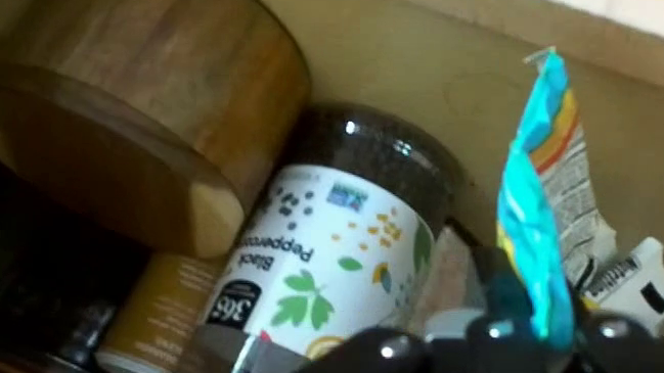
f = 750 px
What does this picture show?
A jar of black peppercorns lies beside a round wooden object, with a torn bright blue packet and other items nearby.
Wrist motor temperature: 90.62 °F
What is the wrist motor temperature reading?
90.62 °F
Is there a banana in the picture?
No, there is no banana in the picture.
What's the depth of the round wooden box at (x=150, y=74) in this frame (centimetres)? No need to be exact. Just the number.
22
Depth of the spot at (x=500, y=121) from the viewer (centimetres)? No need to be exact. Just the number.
24
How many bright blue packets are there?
There is one bright blue packet.
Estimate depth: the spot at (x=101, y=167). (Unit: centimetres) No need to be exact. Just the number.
24
